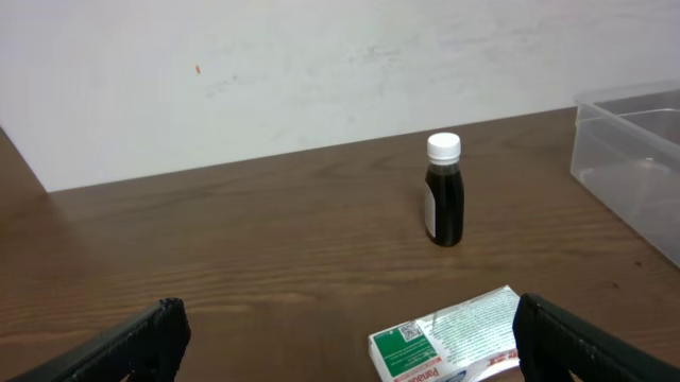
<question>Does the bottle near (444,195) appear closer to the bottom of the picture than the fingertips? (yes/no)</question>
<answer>no</answer>
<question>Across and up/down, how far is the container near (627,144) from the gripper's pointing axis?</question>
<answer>right: 27.4 cm, then down: 3.1 cm</answer>
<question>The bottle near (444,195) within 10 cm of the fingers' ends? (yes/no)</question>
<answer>no</answer>
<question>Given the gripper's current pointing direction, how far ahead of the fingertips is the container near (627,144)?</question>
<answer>24.4 cm</answer>
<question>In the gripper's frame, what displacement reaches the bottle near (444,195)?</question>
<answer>right: 9.8 cm, then down: 7.6 cm, then forward: 22.4 cm</answer>
